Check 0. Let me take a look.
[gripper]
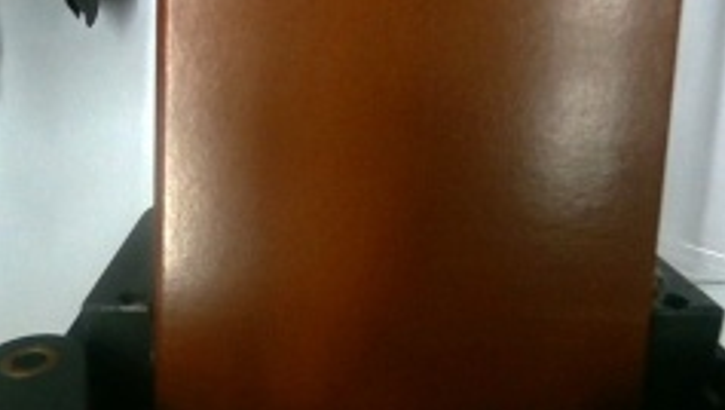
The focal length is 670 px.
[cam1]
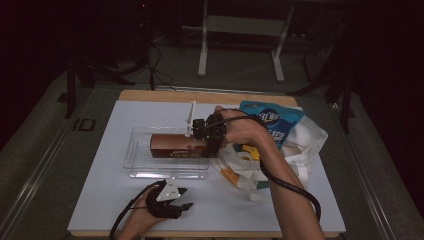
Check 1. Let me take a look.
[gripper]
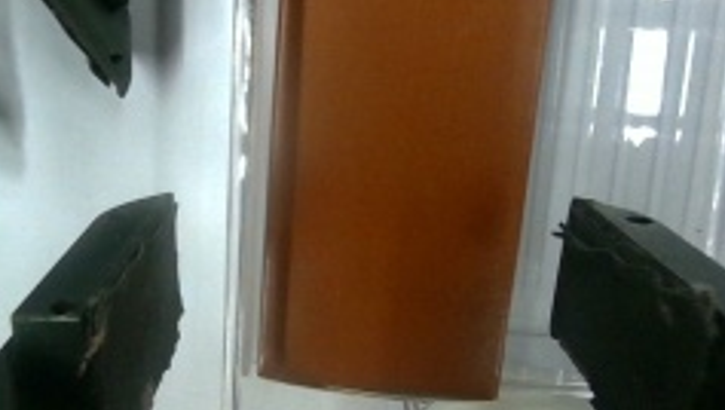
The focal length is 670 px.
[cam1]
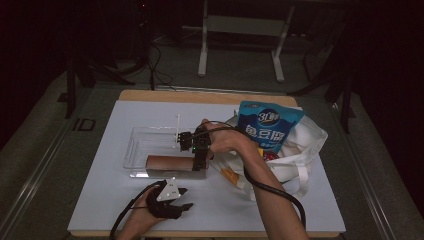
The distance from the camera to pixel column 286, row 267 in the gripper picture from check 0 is 69 millimeters.
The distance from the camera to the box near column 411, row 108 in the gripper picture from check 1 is 123 millimeters.
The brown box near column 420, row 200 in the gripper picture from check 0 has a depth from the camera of 68 millimeters.
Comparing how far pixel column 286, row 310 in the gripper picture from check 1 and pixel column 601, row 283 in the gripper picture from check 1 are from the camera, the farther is pixel column 286, row 310 in the gripper picture from check 1.
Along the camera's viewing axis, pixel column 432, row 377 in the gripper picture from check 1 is 130 millimeters out.
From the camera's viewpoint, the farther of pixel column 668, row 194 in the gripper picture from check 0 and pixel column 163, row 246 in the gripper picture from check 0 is pixel column 668, row 194 in the gripper picture from check 0.
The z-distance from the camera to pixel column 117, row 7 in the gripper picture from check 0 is 226 millimeters.
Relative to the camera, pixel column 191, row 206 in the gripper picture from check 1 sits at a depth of 189 millimeters.
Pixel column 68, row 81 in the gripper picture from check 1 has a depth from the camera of 182 millimeters.
